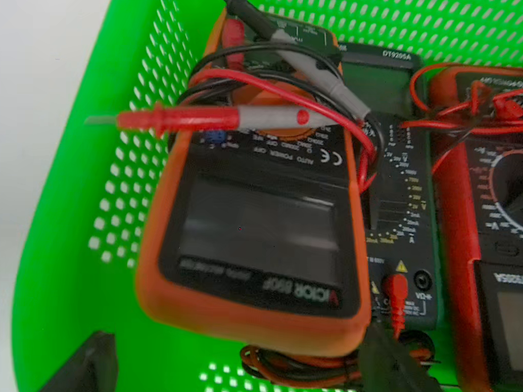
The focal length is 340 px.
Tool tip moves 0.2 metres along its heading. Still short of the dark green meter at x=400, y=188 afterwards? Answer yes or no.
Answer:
No
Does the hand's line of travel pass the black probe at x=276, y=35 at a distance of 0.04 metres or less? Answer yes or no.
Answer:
No
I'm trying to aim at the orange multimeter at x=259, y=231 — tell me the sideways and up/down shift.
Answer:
0.007 metres right and 0.005 metres up
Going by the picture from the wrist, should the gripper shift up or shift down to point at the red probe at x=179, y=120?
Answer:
Up
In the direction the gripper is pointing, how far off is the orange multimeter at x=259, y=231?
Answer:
0.038 metres
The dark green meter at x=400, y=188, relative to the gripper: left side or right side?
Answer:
Right
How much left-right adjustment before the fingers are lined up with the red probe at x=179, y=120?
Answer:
0.023 metres left
